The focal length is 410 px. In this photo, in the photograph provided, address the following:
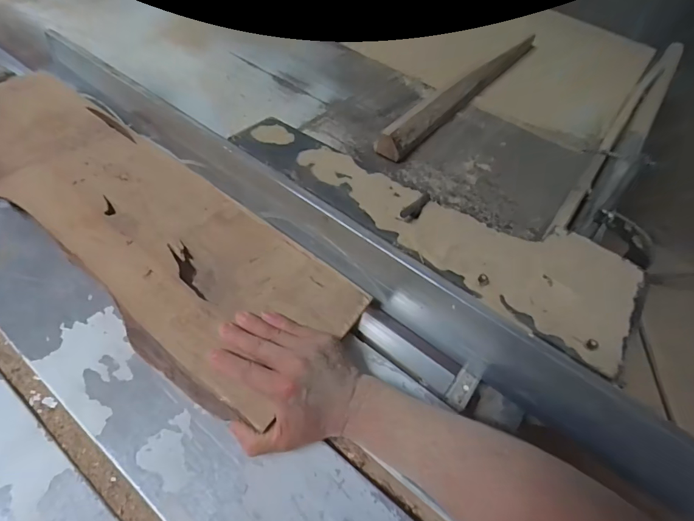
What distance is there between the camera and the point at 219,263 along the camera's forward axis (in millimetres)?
446

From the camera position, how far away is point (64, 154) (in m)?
0.51

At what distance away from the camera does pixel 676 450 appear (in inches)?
15.26

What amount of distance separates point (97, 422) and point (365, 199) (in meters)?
0.39

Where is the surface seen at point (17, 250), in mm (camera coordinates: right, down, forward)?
(-388, -12, 451)

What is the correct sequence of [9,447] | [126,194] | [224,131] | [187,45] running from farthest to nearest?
[187,45] > [224,131] > [126,194] > [9,447]

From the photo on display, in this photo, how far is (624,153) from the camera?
96.2 cm

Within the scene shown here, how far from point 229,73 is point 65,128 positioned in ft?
1.10

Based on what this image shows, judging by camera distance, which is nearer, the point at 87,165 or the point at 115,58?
the point at 87,165

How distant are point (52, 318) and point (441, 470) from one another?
0.41 meters

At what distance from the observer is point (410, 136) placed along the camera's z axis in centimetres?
69.1

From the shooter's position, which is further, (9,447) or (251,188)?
(251,188)

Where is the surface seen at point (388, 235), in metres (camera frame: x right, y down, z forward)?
(0.049, -0.031, 0.509)

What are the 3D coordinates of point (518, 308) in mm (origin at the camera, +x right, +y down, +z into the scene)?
(185, 52, 469)

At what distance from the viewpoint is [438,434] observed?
323mm

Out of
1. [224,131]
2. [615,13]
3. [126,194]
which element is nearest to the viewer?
[126,194]

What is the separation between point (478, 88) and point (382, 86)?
21.1 cm

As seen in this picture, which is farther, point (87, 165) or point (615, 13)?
point (615, 13)

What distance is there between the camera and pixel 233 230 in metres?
0.48

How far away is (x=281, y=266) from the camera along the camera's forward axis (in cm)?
45.7

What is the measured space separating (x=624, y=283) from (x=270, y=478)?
0.45m

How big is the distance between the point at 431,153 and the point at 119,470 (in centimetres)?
62.7

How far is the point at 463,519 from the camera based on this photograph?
291 millimetres
